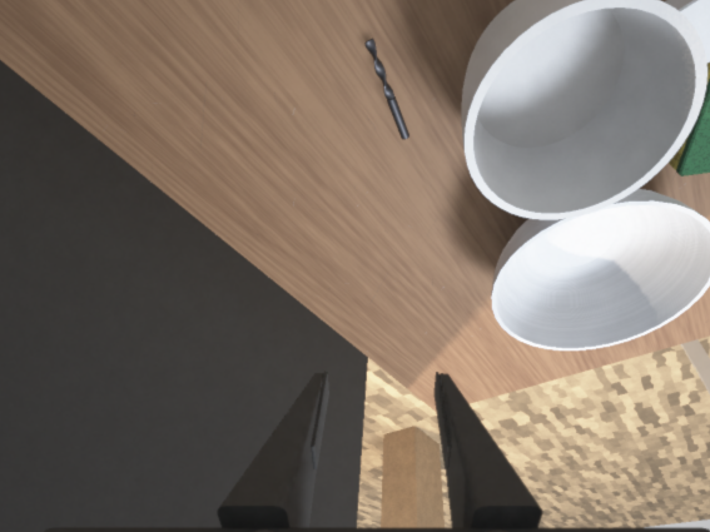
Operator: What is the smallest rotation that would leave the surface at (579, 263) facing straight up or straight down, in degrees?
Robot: 3 deg
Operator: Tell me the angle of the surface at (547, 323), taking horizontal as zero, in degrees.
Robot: 68 deg
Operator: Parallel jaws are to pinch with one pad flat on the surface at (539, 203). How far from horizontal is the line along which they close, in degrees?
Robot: 2 deg
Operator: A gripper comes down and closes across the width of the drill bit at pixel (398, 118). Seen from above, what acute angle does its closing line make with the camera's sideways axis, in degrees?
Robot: 30 deg
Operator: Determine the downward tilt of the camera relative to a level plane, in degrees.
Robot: 46 deg
